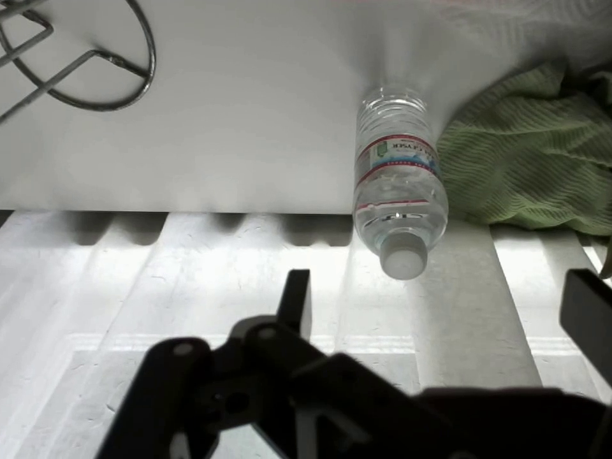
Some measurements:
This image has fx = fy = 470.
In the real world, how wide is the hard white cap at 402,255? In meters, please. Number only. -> 0.026
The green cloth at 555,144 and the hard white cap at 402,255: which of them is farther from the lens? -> green cloth
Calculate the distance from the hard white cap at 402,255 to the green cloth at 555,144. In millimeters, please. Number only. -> 215
